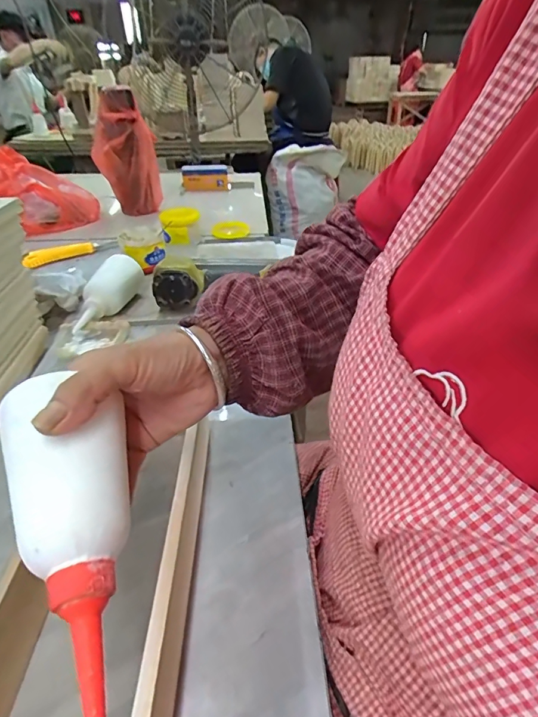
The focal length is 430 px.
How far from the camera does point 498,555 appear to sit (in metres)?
0.128

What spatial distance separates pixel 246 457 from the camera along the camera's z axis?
1.311ft

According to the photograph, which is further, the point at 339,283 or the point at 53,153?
the point at 53,153

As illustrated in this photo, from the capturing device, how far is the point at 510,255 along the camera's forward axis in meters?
0.145

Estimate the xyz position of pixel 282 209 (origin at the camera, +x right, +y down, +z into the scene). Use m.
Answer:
(0.071, -0.785, 2.265)

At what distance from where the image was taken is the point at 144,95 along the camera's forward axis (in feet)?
7.189

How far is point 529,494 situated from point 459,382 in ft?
0.136

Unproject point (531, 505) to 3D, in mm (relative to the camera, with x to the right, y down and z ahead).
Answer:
(73, 41, 120)

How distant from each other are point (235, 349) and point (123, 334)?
13.21 inches

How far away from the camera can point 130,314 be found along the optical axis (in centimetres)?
62.7

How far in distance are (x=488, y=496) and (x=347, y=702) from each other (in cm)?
19.6

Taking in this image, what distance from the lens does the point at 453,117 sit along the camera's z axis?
0.234 meters

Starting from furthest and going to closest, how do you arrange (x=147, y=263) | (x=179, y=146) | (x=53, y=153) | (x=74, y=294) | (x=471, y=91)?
(x=179, y=146), (x=53, y=153), (x=147, y=263), (x=74, y=294), (x=471, y=91)

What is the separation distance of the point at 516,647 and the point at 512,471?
0.048 metres

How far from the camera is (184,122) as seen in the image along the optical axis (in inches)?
81.76

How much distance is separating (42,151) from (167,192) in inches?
43.20

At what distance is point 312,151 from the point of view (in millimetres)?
2212

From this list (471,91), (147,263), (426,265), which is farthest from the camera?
(147,263)

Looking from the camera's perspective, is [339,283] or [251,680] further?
[339,283]

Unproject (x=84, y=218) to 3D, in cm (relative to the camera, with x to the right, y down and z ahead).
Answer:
(-41.9, -31.8, 97.9)

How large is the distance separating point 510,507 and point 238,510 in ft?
0.849

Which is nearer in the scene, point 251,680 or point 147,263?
point 251,680

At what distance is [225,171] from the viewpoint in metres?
1.239
